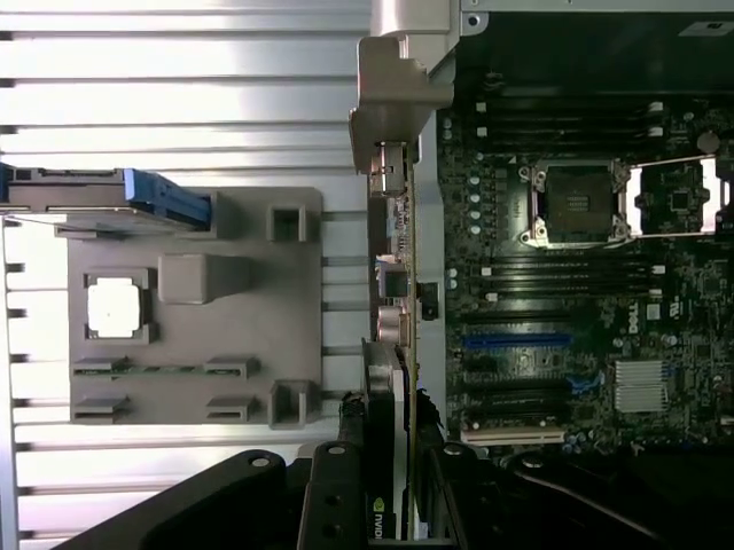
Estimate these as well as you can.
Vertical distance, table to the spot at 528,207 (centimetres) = 1.6
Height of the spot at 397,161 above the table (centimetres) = 25.8
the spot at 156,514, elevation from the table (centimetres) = 32.1
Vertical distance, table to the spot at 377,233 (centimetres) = 1.6
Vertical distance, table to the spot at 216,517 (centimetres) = 31.5
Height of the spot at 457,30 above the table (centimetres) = 16.4
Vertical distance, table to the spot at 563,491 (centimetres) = 31.1
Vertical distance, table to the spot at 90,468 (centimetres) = 0.0
